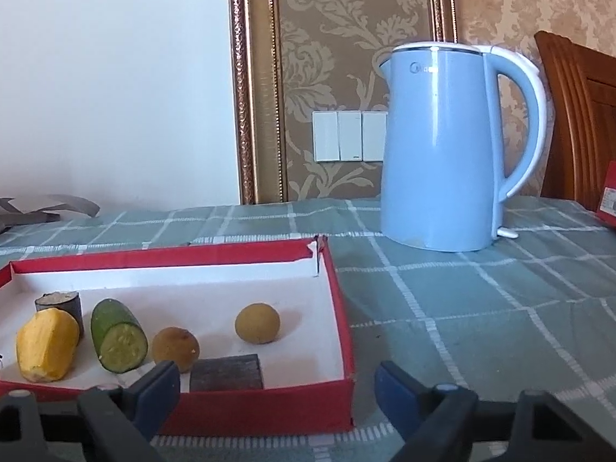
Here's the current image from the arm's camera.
Prompt: What's the overall length of the dark block @ (228, 372)? In mm, please. Number only.
Response: 35

Prompt: I'm trying to tell which is farther from the camera, the dark block @ (228, 372) or the large yellow pepper-like fruit @ (46, 342).
Response: large yellow pepper-like fruit

